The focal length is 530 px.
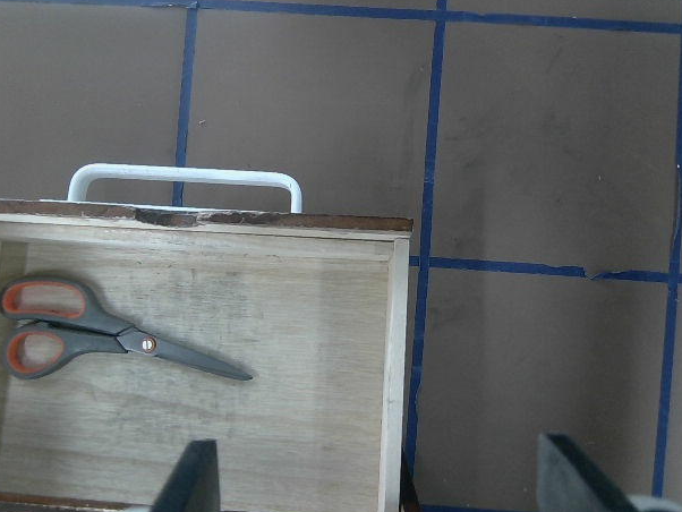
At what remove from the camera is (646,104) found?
1.643 ft

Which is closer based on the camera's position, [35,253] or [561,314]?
[35,253]

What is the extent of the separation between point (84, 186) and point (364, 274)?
0.21 m

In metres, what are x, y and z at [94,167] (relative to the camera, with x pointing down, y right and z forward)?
(-0.063, -0.174, 0.369)

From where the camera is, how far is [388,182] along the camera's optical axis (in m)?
0.51

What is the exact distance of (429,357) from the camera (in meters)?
0.50

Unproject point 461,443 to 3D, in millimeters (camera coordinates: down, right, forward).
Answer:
(179, 115, 503)

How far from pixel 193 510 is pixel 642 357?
1.633 feet

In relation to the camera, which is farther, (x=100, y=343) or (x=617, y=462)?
(x=617, y=462)

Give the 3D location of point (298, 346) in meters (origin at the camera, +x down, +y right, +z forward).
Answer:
(0.067, -0.032, 0.392)

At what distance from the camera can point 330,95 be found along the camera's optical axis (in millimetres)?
507

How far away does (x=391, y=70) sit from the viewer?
50.6 cm

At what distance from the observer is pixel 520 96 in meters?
0.50

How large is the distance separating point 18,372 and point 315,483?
232 millimetres

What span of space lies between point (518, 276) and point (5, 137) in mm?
518

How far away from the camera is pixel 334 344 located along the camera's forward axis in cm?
39.2

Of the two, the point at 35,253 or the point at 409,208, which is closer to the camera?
the point at 35,253

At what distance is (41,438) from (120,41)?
36.8 cm

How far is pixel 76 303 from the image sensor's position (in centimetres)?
39.5

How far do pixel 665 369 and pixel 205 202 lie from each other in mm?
467

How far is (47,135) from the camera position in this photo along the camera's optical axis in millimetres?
512
